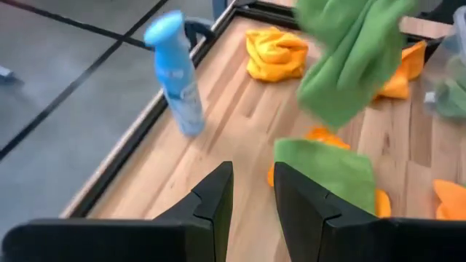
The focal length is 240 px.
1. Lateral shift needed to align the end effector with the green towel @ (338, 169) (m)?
0.162 m right
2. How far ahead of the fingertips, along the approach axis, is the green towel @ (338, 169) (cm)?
25.0 cm
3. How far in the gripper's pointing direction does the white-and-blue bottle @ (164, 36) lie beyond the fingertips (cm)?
23.0 cm
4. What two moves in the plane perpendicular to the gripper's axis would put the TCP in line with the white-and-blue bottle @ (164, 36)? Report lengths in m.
0.102 m left, 0.070 m up
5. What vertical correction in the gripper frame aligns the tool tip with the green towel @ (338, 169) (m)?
0.135 m down
